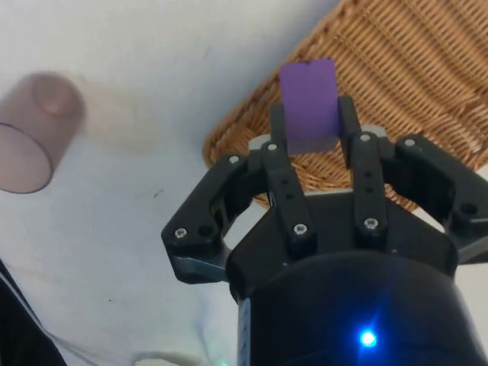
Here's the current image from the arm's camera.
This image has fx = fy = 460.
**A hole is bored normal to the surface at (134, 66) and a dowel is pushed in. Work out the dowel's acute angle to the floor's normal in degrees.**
0

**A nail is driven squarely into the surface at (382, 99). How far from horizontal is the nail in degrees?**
86

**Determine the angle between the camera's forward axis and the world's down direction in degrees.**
39

